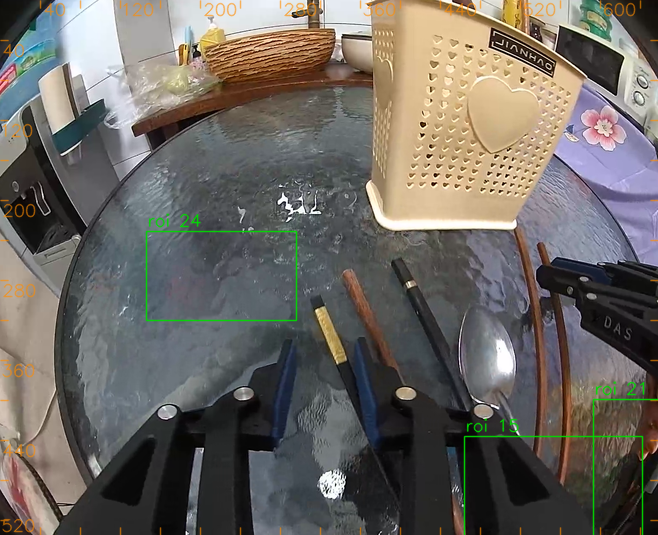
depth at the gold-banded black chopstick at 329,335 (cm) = 13
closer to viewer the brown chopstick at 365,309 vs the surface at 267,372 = surface at 267,372
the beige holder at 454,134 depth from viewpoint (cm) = 12
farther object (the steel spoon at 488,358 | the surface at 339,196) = surface at 339,196
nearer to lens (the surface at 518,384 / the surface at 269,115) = surface at 518,384
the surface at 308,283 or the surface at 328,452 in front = surface at 328,452
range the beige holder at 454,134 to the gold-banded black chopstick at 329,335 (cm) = 13
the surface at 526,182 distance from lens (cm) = 15
